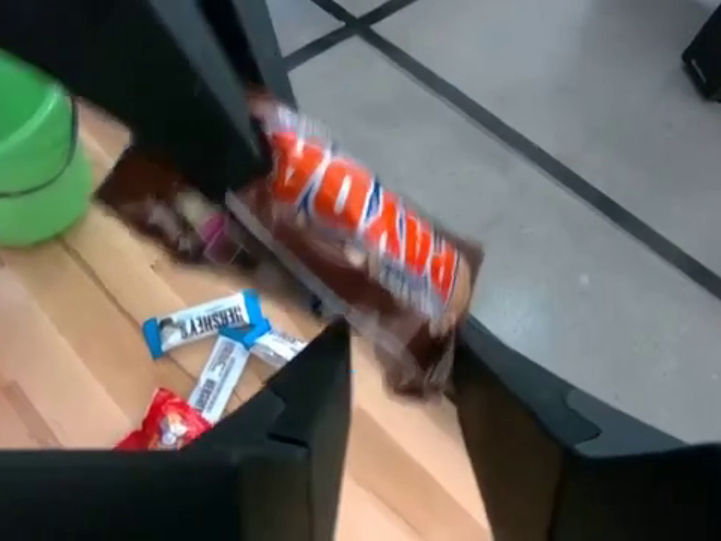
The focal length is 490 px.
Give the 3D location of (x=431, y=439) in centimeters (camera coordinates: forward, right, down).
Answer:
(37.6, 5.5, 13.0)

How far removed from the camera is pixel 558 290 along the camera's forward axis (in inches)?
55.06

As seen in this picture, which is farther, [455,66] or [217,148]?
[455,66]

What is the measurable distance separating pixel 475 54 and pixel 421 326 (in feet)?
6.612

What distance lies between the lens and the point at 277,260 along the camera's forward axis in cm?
9.2

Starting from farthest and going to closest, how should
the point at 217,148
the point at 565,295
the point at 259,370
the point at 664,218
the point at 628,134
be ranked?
the point at 628,134 → the point at 664,218 → the point at 565,295 → the point at 259,370 → the point at 217,148

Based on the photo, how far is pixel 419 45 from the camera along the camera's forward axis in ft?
6.185

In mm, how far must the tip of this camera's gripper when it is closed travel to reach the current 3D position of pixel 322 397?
41

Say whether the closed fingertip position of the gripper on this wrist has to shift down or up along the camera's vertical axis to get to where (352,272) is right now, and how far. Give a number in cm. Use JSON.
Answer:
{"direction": "up", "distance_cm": 1.8}

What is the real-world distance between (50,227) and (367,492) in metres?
0.339

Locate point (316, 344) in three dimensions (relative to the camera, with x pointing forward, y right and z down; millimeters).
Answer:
(93, -8, 14)

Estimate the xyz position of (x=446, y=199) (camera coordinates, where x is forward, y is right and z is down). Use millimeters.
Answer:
(1531, 270, -223)

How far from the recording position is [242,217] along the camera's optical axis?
9.0 cm

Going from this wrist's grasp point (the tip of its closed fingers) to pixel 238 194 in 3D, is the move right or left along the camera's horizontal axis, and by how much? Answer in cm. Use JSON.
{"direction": "left", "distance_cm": 3.4}

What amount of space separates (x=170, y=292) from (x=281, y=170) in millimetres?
369

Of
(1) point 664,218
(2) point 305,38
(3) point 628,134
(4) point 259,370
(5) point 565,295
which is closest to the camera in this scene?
(4) point 259,370

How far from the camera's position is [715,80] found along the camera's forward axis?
1.757 m

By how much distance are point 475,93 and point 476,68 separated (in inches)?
5.58

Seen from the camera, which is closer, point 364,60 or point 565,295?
point 565,295

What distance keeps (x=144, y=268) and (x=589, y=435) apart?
431mm

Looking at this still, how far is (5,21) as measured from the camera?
3.22 inches

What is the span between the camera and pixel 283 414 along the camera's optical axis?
0.067 metres

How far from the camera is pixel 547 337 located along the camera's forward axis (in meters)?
1.324

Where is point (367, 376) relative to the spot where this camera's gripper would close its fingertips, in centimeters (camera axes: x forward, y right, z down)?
(28.8, -0.7, 6.7)

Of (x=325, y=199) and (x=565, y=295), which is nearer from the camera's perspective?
(x=325, y=199)

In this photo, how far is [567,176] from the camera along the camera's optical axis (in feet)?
5.280

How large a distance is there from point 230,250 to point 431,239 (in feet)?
0.131
